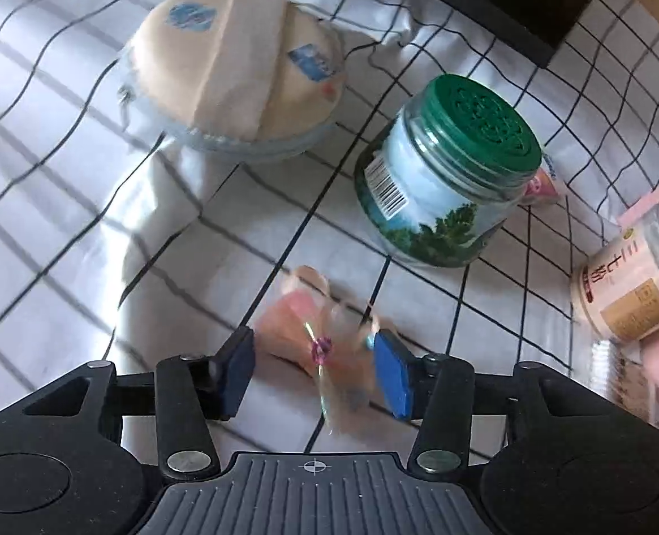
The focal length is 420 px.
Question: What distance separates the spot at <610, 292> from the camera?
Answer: 9.1 in, roughly.

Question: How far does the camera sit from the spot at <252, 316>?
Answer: The depth is 6.8 in.

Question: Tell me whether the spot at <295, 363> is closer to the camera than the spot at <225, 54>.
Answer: no

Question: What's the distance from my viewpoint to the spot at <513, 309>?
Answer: Roughly 9.2 in.

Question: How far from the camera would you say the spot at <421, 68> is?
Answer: 11.7 in, roughly.

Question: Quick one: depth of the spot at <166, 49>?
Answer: Roughly 5.5 in.

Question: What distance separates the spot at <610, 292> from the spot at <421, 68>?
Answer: 8.5 in

